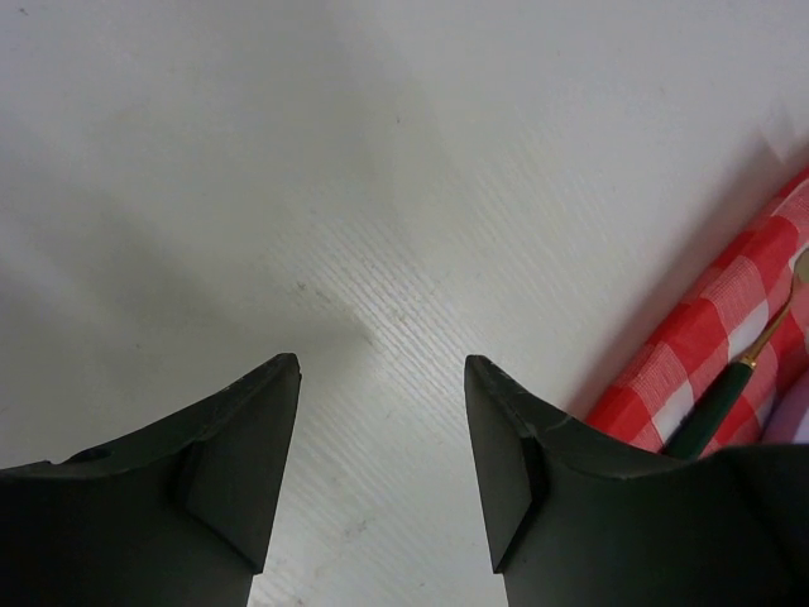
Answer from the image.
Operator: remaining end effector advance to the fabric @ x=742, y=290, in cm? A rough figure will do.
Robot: Around 6 cm
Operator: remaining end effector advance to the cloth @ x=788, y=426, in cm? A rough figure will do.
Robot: Around 3 cm
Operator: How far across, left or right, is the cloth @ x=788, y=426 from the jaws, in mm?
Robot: Right: 201 mm
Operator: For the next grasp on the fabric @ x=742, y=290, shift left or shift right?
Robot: Right
